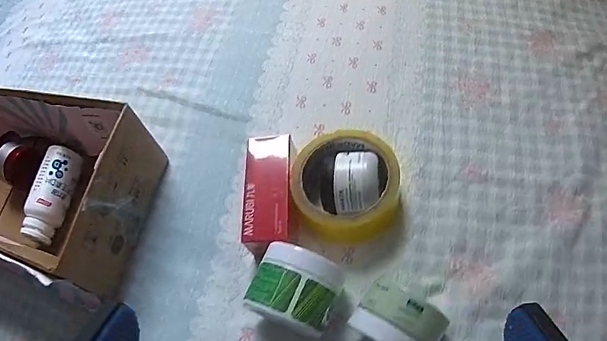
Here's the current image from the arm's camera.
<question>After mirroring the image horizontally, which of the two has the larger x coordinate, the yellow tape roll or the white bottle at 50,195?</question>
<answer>the white bottle</answer>
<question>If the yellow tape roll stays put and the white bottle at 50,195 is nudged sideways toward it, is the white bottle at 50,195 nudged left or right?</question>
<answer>right</answer>
